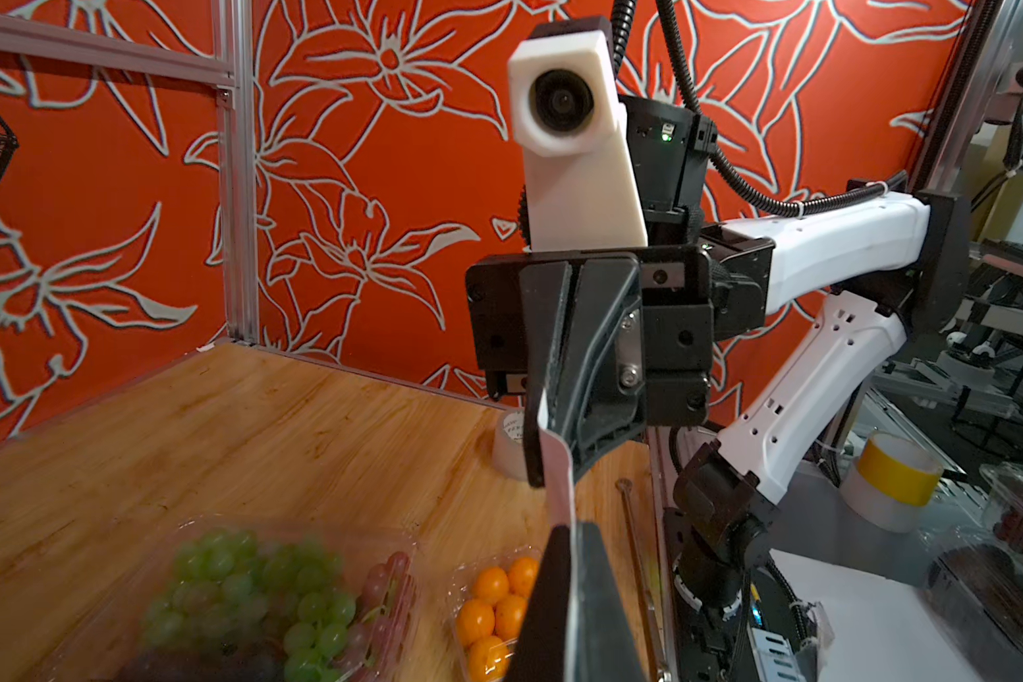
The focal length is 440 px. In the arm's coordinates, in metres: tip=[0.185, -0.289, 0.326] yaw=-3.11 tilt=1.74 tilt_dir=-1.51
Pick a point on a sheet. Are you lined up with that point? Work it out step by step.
Sheet: pixel (560, 474)
Where the gripper would land, going straight down: below the image
Error right in the image ≈ -0.002 m
Error up in the image ≈ 0.016 m
Image right, in the arm's axes = (cos(yaw), sin(yaw)) = (cos(-3.11), sin(-3.11)) = (-1.000, -0.032)
Image up, in the arm's axes = (-sin(yaw), cos(yaw)) = (0.032, -1.000)
Move = error right * image right + error up * image up = -0.002 * (-1.000, -0.032) + 0.016 * (0.032, -1.000) = (0.003, -0.016) m
Target = tip + move = (0.185, -0.289) + (0.003, -0.016) = (0.188, -0.305) m
Distance to move = sqrt(0.003^2 + (-0.016)^2) = 0.016 m
Lined up (within 0.02 m)? 0.016 < 0.02, so yes
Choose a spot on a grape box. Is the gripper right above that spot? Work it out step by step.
Grape box: pixel (271, 604)
Where the gripper would land, going straight down: below the image
Error right in the image ≈ -0.172 m
Error up in the image ≈ 0.160 m
Image right, in the arm's axes = (cos(yaw), sin(yaw)) = (cos(-3.11), sin(-3.11)) = (-1.000, -0.032)
Image up, in the arm's axes = (-sin(yaw), cos(yaw)) = (0.032, -1.000)
Move = error right * image right + error up * image up = -0.172 * (-1.000, -0.032) + 0.160 * (0.032, -1.000) = (0.177, -0.154) m
Target = tip + move = (0.185, -0.289) + (0.177, -0.154) = (0.362, -0.443) m
Distance to move = sqrt(0.177^2 + (-0.154)^2) = 0.235 m
Lined up (within 0.02 m)? 0.235 >= 0.02, so no
